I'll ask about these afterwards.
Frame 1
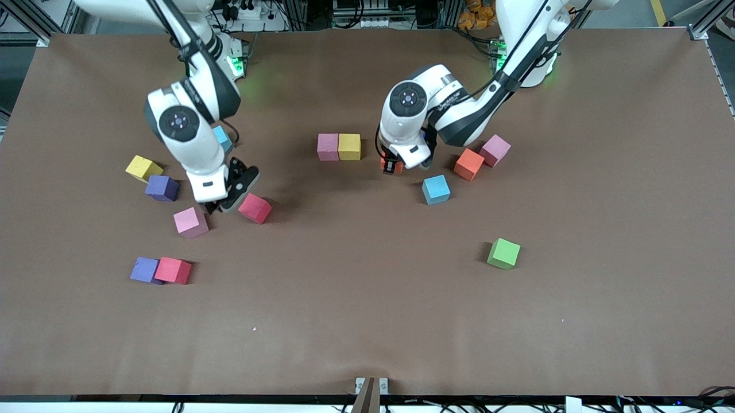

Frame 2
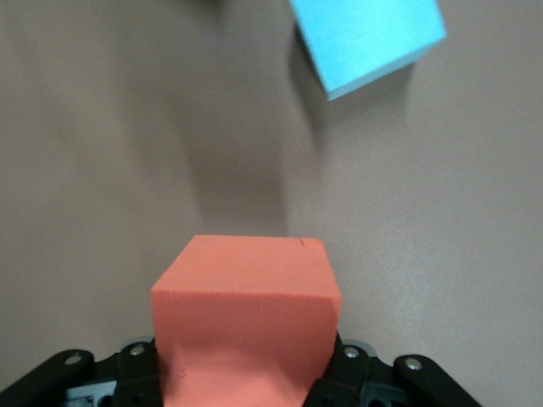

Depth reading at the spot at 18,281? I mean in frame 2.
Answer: 30.4cm
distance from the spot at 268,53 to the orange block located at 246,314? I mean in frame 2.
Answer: 18.3cm
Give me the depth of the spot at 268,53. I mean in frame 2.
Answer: 22.4cm
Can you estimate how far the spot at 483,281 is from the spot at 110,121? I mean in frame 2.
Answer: 30.4cm
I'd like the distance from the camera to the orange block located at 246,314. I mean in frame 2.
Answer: 10.6cm
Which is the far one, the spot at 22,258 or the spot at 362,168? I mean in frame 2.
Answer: The spot at 22,258
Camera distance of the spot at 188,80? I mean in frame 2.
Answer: 23.7cm
